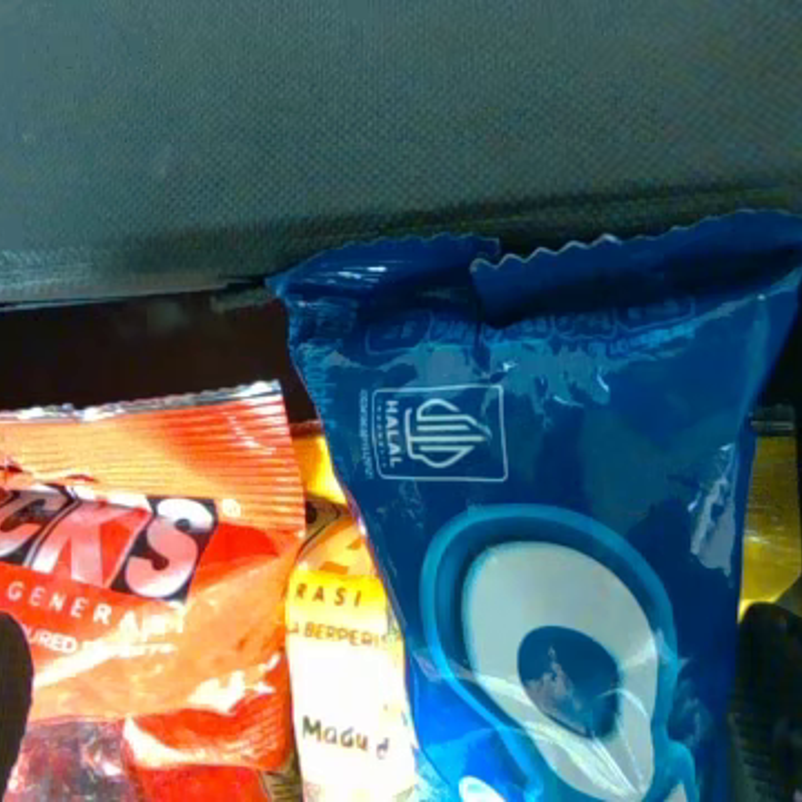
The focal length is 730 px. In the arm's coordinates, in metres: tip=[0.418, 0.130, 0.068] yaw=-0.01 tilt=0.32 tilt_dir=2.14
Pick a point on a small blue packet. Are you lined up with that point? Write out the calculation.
Small blue packet: at (535, 382)
Spot straight below the gripper: (400, 583)
Gap right in the image ≈ 0.020 m
Gap up in the image ≈ 0.039 m
Image right, in the arm's axes = (cos(yaw), sin(yaw)) = (cos(-0.01), sin(-0.01)) = (1.000, -0.010)
Image up, in the arm's axes = (-sin(yaw), cos(yaw)) = (0.010, 1.000)
Move = gap right * image right + gap up * image up = 0.020 * (1.000, -0.010) + 0.039 * (0.010, 1.000) = (0.020, 0.039) m
New position = tip + move = (0.418, 0.130) + (0.020, 0.039) = (0.438, 0.169) m
Distance to move = sqrt(0.020^2 + 0.039^2) = 0.044 m
Lined up (within 0.02 m)? 0.044 >= 0.02, so no
